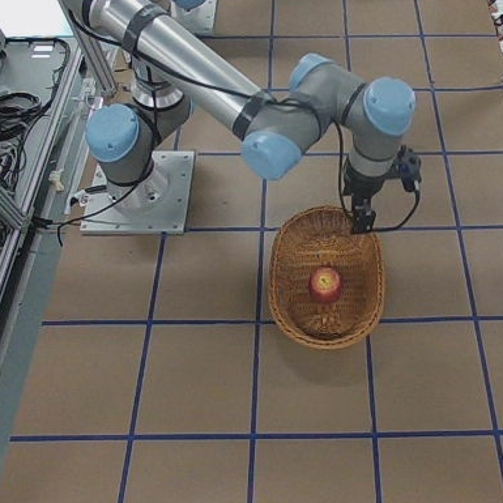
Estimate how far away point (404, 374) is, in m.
1.003
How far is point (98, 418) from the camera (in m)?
0.963
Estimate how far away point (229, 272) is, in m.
1.126
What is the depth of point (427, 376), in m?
1.002
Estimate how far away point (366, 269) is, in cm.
109.4
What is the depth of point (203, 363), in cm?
102.0
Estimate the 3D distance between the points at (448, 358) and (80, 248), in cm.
88.6
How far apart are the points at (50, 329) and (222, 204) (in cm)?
48.3
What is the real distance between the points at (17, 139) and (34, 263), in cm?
58.3
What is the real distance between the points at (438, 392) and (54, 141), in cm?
206.2
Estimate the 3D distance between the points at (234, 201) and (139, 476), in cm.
64.8
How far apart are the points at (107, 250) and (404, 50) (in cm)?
106.0
